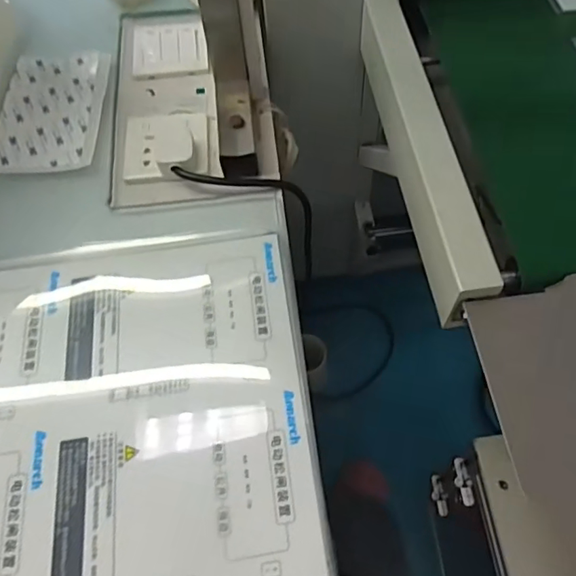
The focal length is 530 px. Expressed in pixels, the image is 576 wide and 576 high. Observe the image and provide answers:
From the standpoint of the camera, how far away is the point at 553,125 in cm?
47.7

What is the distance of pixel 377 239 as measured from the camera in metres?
0.94

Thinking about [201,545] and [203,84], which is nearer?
[201,545]

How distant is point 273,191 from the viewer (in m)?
0.54

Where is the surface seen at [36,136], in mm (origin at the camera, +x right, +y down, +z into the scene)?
(-261, -160, 572)

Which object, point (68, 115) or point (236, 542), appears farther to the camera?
point (68, 115)

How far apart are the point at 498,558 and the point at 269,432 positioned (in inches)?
17.17

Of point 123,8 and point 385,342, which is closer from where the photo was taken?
point 123,8

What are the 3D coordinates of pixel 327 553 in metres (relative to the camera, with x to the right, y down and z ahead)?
(0.027, 0.177, 0.358)

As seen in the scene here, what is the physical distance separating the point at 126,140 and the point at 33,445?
0.33m

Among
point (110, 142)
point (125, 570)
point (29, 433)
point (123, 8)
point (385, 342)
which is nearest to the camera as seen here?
point (125, 570)

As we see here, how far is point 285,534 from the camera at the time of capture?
36.4 cm

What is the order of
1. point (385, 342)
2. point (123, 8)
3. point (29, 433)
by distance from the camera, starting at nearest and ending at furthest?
point (29, 433)
point (123, 8)
point (385, 342)

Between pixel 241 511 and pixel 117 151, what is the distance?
15.14 inches

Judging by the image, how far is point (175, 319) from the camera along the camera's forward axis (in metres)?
0.44

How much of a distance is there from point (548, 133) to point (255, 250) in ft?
0.97

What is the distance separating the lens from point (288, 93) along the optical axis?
0.98 m

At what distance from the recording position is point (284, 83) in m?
0.97

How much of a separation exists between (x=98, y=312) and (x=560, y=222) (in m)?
0.42

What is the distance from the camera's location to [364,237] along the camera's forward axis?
37.66 inches

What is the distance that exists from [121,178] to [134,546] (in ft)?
1.14

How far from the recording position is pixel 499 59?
0.91 m

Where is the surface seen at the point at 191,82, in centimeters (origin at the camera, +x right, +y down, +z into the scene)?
(-11.2, -24.3, 62.7)
